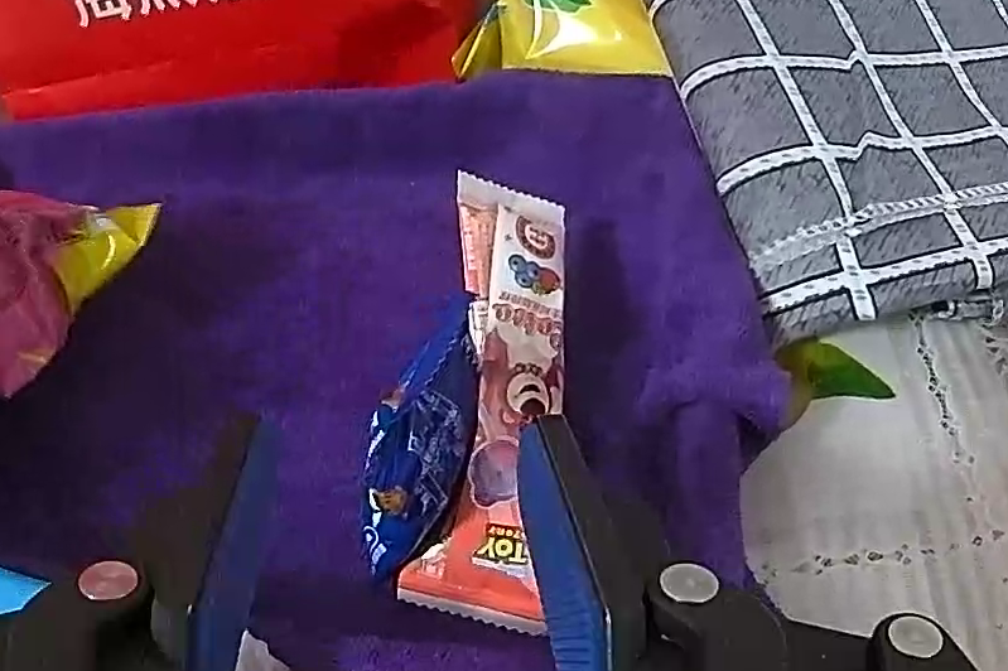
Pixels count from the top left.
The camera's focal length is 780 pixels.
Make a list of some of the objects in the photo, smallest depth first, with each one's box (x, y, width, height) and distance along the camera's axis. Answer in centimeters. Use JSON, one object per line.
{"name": "blue snack packet", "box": [363, 294, 115, 286], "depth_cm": 17.6}
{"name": "pink yellow snack packet", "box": [397, 172, 169, 461], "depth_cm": 21.6}

